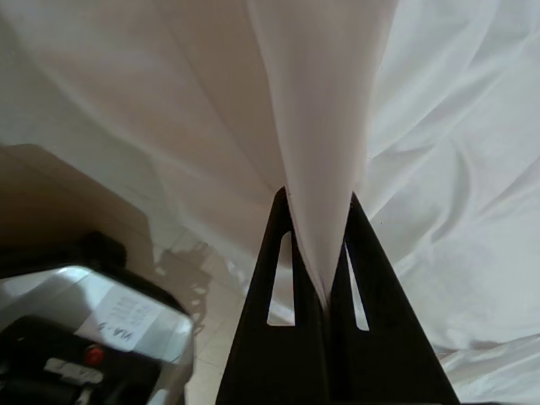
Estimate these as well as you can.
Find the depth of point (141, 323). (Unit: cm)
68.7 centimeters.
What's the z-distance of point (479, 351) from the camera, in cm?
73.8 centimeters.
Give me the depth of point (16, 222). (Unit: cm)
78.4 centimeters.
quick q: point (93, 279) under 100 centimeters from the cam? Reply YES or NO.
YES.
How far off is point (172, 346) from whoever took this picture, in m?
0.736 meters.
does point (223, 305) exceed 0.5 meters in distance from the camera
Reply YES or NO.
YES.
